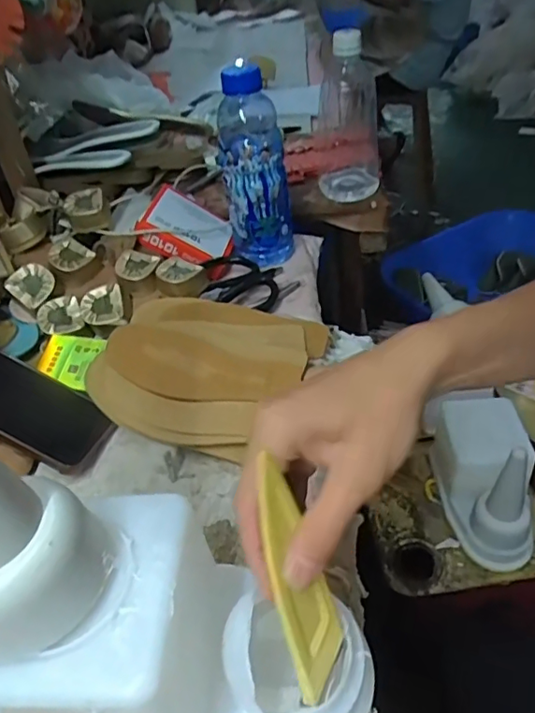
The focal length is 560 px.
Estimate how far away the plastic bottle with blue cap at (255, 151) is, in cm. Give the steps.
Edge pixels: (239, 59), (264, 269)
Physical span ≈ 23.8 cm
Span in pixels = √((264 - 239)² + (269 - 59)²) = 211 px
Depth = focal length × physical span / span in pixels = 560 × 23.8 / 211 = 63.2 cm
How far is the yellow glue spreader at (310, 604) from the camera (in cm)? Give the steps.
Edge pixels: (260, 453), (326, 685)
Physical span ≈ 12.1 cm
Span in pixels = √((326 - 260)² + (685 - 453)²) = 241 px
Depth = focal length × physical span / span in pixels = 560 × 12.1 / 241 = 28.1 cm
